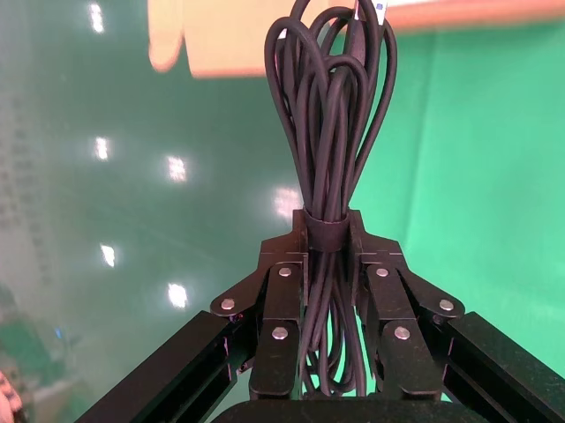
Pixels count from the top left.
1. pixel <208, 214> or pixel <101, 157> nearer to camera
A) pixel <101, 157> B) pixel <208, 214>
B)
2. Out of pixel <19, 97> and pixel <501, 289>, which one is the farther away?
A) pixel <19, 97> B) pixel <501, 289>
A)
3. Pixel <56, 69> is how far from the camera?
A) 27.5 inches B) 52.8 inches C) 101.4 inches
A)
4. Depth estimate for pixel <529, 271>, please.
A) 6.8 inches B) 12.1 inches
B)
